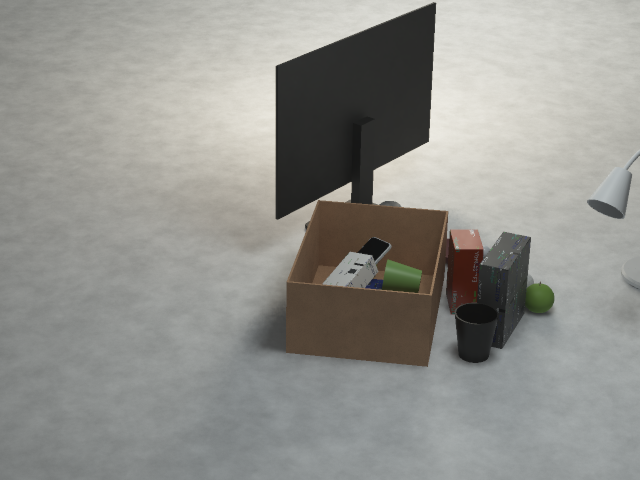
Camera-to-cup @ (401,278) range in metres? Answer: Around 3.12 m.
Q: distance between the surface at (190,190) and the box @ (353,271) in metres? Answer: Around 0.83 m.
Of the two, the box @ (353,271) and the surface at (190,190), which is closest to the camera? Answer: The box @ (353,271).
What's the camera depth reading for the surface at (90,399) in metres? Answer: Around 2.91 m.
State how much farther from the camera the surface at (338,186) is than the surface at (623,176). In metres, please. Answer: Around 0.49 m.
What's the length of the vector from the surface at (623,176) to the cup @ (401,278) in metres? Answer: Around 0.51 m.
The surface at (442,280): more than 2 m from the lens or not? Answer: Yes.
